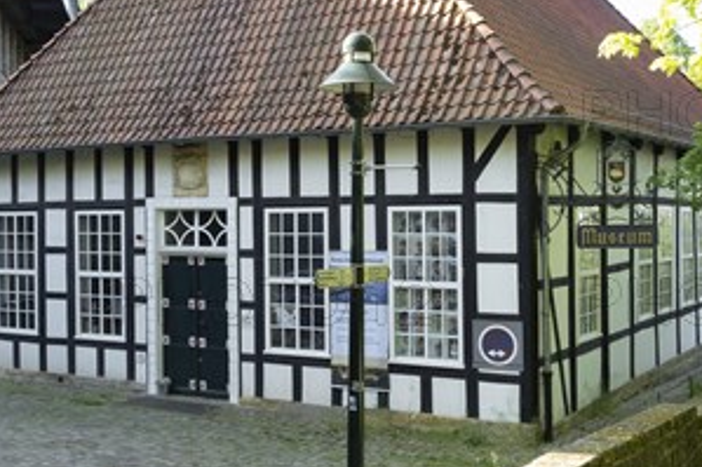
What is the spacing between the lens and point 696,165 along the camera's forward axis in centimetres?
1354

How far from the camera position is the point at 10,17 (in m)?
31.6

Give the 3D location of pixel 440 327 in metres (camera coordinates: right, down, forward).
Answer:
(1.06, 1.11, 13.35)

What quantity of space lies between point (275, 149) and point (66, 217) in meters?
4.02

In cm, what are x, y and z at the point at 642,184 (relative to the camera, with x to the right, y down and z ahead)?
(437, -75, 1683)

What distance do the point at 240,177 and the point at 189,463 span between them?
14.5 feet

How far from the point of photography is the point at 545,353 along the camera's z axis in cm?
1279

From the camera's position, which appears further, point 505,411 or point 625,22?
point 625,22

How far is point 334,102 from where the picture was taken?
45.0 ft

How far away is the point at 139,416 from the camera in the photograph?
14.2 m

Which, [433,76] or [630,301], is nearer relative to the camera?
[433,76]

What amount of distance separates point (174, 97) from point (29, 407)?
457 centimetres

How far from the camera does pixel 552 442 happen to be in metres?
12.7

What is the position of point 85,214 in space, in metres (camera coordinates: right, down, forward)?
(-3.89, -0.28, 16.40)

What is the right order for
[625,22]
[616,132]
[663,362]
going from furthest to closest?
[625,22] > [663,362] > [616,132]

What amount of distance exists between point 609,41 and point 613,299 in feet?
24.1

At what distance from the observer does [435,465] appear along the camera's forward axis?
11536mm

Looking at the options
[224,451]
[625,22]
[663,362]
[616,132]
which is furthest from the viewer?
[625,22]

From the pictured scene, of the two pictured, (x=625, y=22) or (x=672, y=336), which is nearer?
(x=672, y=336)

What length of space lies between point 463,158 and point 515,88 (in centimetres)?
113

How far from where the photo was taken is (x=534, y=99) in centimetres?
1206

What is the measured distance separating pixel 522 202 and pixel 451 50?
6.84 ft

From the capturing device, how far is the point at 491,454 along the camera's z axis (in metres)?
11.9
